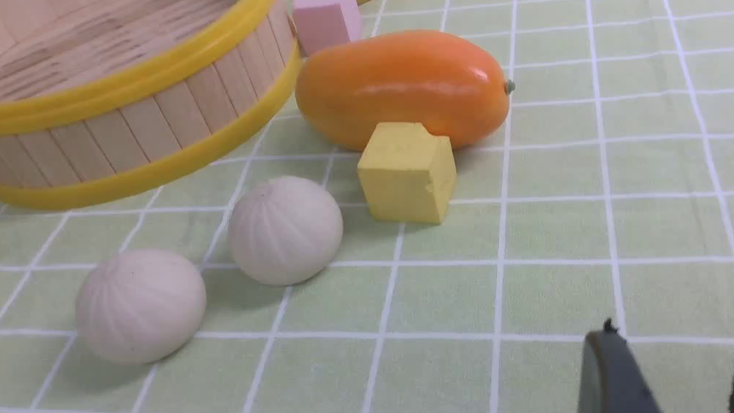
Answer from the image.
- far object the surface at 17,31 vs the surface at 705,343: the surface at 17,31
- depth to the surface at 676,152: 0.31 meters
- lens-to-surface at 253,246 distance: 0.29 meters
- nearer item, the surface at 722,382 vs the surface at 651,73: the surface at 722,382
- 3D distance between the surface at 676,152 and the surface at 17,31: 0.42 meters
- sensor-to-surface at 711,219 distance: 0.28 meters
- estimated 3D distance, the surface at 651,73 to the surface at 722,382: 0.19 meters
